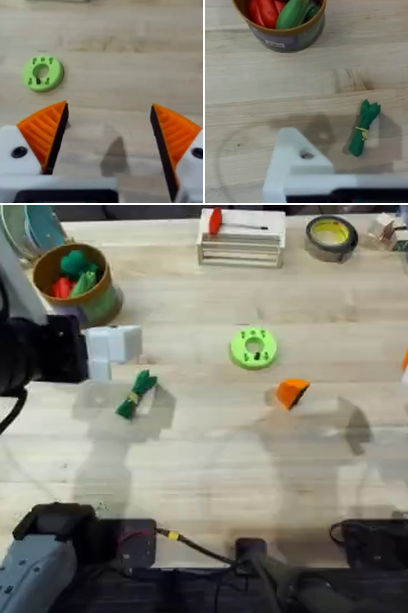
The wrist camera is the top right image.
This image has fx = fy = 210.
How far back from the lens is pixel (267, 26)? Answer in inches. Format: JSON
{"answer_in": 13.7}
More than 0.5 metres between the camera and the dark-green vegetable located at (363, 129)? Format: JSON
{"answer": false}
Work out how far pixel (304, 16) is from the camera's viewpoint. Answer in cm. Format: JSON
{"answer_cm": 32.6}
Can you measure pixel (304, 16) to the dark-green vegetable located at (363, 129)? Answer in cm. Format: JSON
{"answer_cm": 20.8}
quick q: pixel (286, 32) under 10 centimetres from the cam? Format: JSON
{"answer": false}
